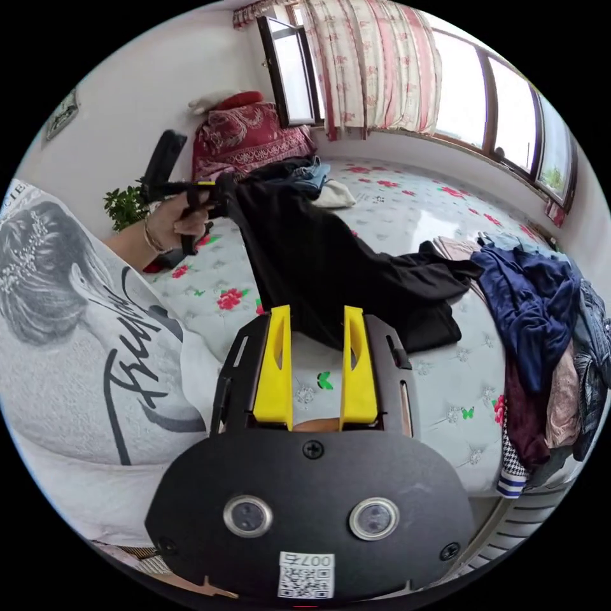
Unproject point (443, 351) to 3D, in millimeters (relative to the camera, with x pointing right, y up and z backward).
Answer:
(342, -92, -350)

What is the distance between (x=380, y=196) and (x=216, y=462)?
1195 millimetres

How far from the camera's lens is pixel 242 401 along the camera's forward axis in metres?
0.064

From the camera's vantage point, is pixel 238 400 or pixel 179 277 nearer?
pixel 238 400

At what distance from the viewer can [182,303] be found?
1.827 ft

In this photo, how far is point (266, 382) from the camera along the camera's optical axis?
0.071 meters

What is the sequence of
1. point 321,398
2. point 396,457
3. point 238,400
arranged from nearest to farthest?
1. point 396,457
2. point 238,400
3. point 321,398

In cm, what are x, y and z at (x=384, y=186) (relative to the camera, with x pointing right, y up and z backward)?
(55.6, 85.9, -97.3)

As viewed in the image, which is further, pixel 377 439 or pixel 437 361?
pixel 437 361

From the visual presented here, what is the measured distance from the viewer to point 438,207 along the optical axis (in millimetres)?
773

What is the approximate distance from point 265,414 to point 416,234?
0.823 metres

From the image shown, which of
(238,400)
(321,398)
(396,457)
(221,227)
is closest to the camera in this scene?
(396,457)

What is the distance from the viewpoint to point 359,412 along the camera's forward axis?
59 mm

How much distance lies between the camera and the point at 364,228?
66.9cm

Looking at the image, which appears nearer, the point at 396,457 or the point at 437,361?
the point at 396,457

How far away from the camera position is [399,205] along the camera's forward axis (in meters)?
0.785

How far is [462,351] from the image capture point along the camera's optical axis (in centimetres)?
33.7

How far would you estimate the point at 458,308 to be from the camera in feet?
1.325

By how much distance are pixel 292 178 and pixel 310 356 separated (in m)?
0.748

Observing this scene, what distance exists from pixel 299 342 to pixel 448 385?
36.3cm

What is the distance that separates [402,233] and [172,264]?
102.0 cm

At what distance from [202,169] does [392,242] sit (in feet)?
5.275

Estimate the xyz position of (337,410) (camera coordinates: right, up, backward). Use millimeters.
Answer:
(68, -187, -314)
